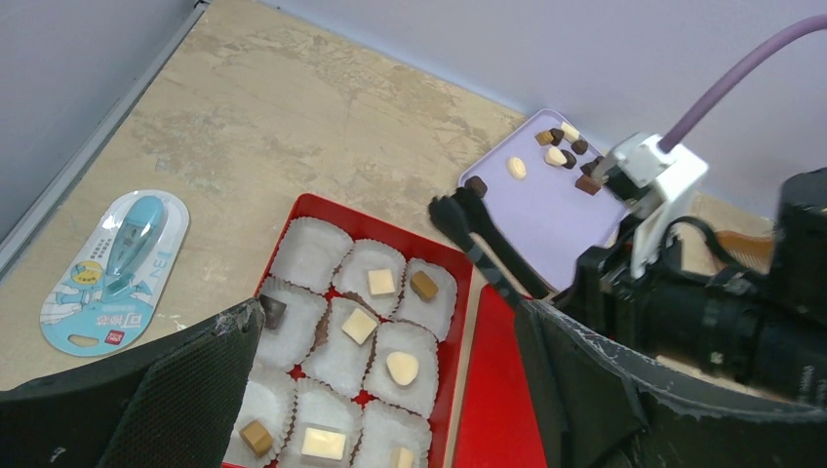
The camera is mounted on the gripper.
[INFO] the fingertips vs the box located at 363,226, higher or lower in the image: lower
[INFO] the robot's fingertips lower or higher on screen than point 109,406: higher
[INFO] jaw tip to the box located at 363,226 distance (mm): 318
